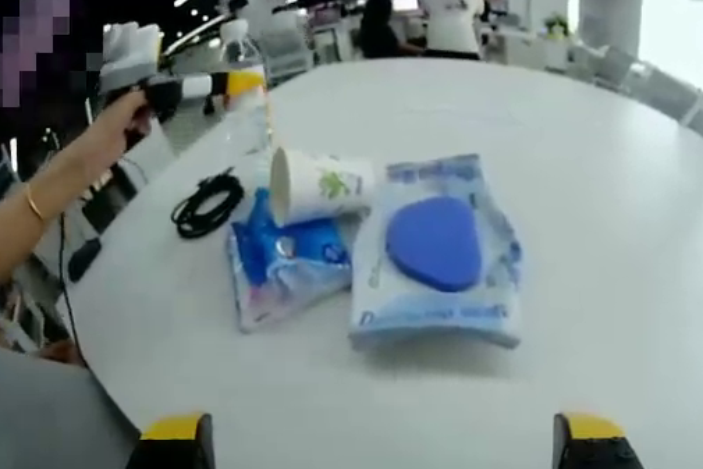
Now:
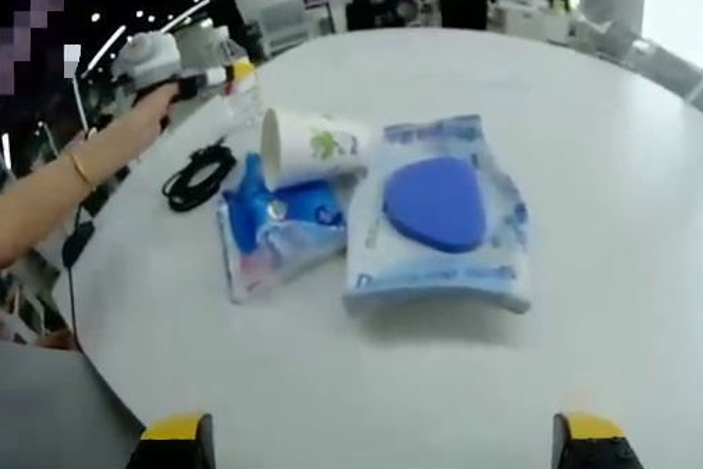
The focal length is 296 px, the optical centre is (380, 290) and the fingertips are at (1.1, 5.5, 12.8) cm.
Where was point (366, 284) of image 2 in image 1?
[369, 322]
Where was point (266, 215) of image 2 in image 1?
[275, 251]
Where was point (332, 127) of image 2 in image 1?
[338, 167]
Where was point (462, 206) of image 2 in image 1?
[460, 246]
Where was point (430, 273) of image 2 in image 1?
[428, 312]
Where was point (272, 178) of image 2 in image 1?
[280, 216]
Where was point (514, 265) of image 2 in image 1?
[506, 303]
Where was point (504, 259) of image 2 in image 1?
[497, 298]
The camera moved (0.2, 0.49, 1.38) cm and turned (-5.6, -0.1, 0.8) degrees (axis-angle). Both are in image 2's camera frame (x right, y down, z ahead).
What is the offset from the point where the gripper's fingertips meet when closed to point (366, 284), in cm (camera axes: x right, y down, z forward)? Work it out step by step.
In image 1: (369, 322)
Lens distortion: small
With the camera's turn undone = (369, 322) rotated by (5.6, 0.1, -0.8) degrees = (370, 293)
Disparity in y = 293 - 284 = 9 px, too small to triangulate
Depth ≈ 16.4 cm
Right of the camera = (x - centre x) · depth / focal length = (366 - 380) · 16.4 / 296 = -0.8 cm
Down from the camera = (y - centre y) · depth / focal length = (284 - 290) · 16.4 / 296 = -0.3 cm
From the fingertips = (right, down, depth) - fingertips = (-0.8, -0.3, 16.4) - (1.1, 5.5, 12.8) = (-1.9, -5.8, 3.6) cm
Between the fingers? no
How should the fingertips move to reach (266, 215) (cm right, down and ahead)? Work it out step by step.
In image 1: (275, 251)
Lens distortion: small
With the camera's turn undone = (275, 251) rotated by (5.6, 0.1, -0.8) degrees = (273, 223)
Disparity in y = 223 - 215 = 8 px, too small to triangulate
Depth ≈ 20.4 cm
Right of the camera ≈ -8.5 cm
Down from the camera ≈ -5.6 cm
From the fingertips = (right, down, depth) - fingertips = (-8.5, -5.6, 20.4) - (1.1, 5.5, 12.8) = (-9.6, -11.1, 7.6) cm
Between the fingers? no
